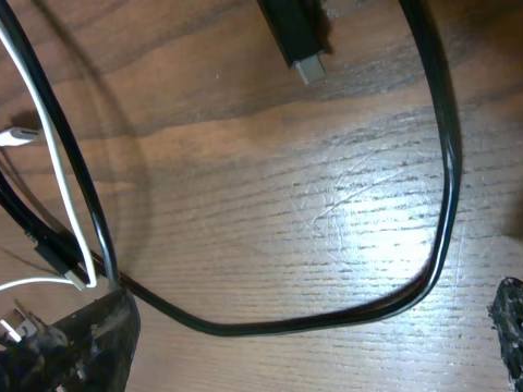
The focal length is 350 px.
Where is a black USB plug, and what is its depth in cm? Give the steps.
Position in the image: (291, 21)
Opposite edges: (278, 44), (316, 27)
Size in pixels = √((316 − 278)² + (44 − 27)²) = 42 px
Actual size ≈ 1.2 cm
Distance from the camera = focal length × actual size ÷ size in pixels = 350 × 1.2 ÷ 42 = 10.0 cm
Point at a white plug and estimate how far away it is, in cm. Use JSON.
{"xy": [12, 137], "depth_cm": 16.5}
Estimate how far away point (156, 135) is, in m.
0.14
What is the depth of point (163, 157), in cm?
14.4
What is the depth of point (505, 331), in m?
0.09
